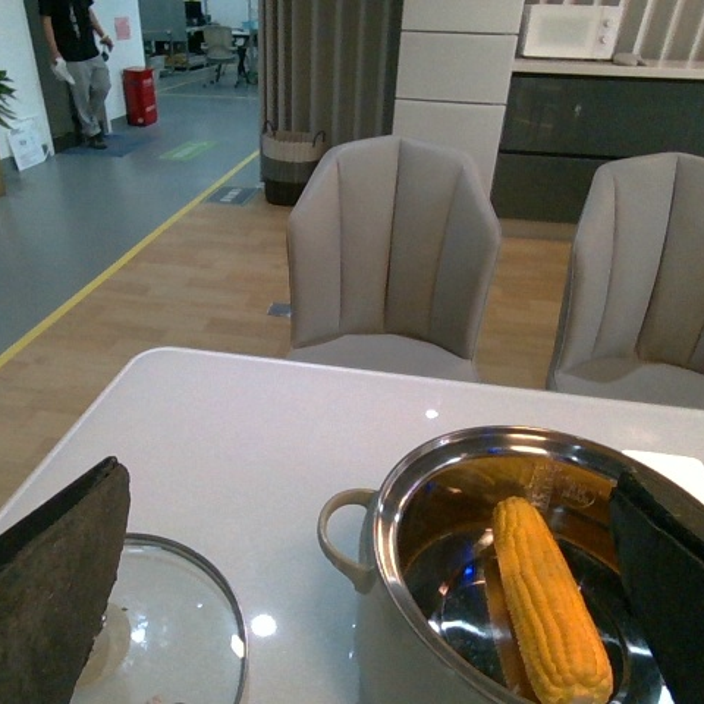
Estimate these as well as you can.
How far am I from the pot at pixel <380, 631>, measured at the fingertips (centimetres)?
I estimate 29cm.
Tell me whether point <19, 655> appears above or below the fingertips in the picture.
In the picture, point <19, 655> is below the fingertips.
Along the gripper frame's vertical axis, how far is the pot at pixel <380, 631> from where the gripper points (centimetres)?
Go 25cm down.
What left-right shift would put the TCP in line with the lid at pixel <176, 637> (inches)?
Approximately 5in to the left.
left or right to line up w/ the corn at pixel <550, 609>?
The answer is right.
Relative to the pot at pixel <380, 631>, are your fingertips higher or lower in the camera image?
In the camera image, the fingertips appear higher than the pot at pixel <380, 631>.
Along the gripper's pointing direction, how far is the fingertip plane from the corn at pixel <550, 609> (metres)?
0.17m more.
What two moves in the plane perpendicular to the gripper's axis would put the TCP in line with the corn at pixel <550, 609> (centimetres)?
It's 15cm to the right and 26cm down.
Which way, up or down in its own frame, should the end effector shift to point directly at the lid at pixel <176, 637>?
The gripper should go down.
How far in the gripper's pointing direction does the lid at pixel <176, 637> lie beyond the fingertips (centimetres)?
Around 21cm to go.
